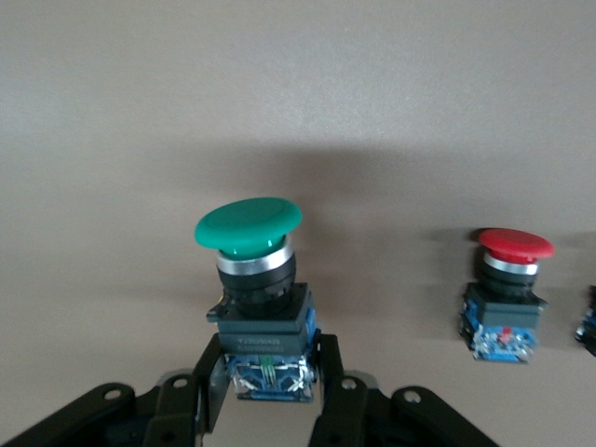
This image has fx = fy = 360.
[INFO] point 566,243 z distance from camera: 22.9 cm
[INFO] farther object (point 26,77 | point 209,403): point 26,77
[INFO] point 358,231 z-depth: 23.8 cm
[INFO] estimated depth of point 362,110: 22.0 cm
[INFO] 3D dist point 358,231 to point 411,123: 7.5 cm
